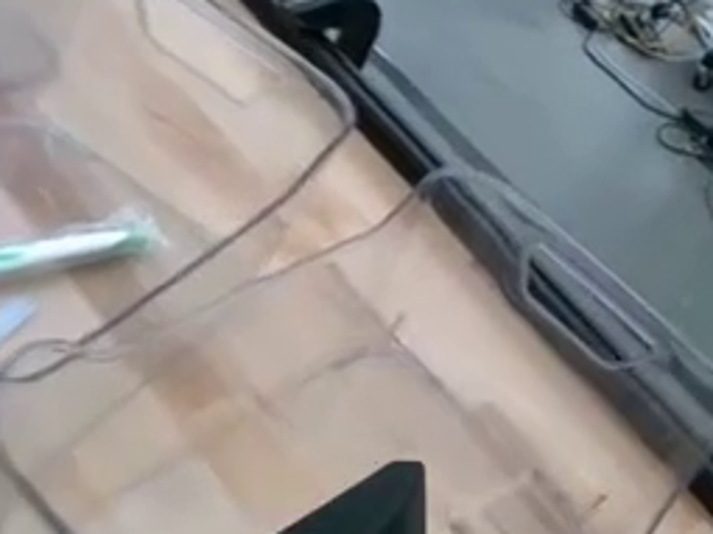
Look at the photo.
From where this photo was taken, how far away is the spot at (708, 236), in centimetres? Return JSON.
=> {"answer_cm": 273.7}
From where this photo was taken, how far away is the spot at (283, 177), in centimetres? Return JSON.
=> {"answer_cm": 53.9}
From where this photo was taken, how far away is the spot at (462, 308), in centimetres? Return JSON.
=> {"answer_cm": 51.4}
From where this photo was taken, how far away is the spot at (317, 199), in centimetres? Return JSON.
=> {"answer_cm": 53.6}
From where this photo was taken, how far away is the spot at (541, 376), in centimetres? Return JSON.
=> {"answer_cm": 49.9}
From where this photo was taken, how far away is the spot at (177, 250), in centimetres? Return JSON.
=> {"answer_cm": 46.4}
